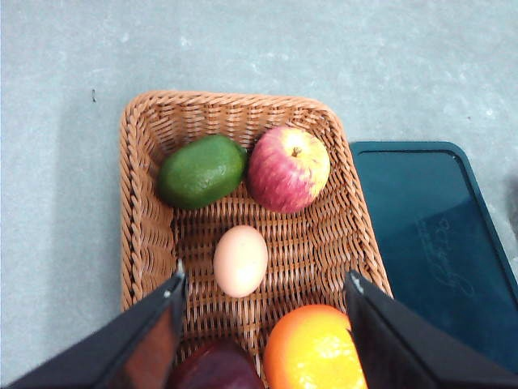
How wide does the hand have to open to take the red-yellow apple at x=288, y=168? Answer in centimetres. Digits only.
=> 6.6
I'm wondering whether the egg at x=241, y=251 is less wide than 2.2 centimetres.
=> no
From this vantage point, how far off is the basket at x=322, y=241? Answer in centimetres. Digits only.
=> 33.9
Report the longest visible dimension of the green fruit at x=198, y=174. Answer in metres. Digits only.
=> 0.083
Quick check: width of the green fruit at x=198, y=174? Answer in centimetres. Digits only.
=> 5.0
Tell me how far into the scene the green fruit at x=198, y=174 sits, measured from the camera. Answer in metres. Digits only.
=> 0.291
